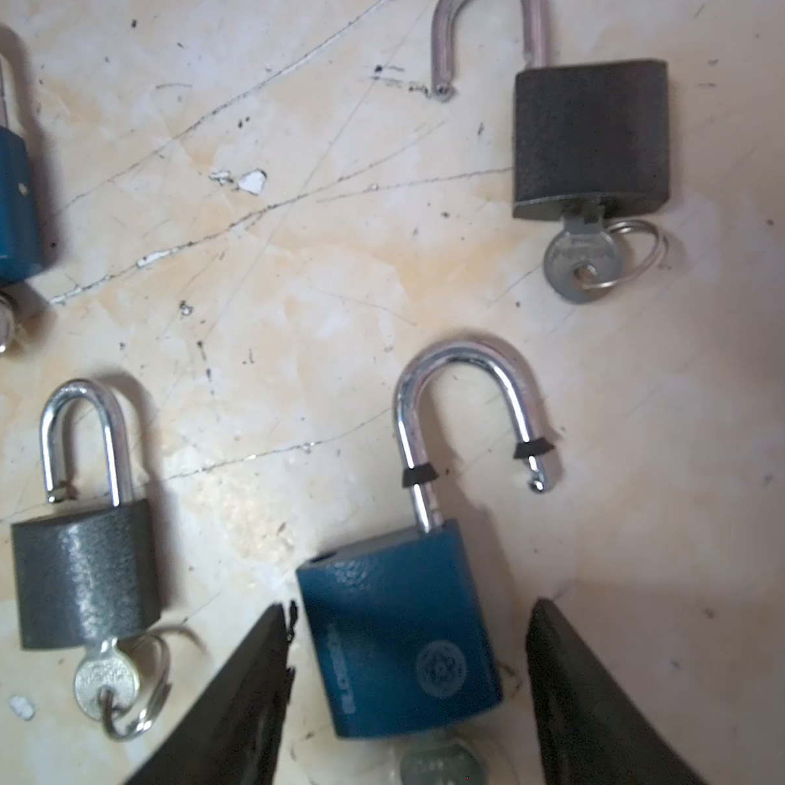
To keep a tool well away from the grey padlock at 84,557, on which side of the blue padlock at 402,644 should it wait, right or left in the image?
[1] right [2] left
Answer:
1
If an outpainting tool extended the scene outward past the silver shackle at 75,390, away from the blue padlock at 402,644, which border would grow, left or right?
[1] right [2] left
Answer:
2
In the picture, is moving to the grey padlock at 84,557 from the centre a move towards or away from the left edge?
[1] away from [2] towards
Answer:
2
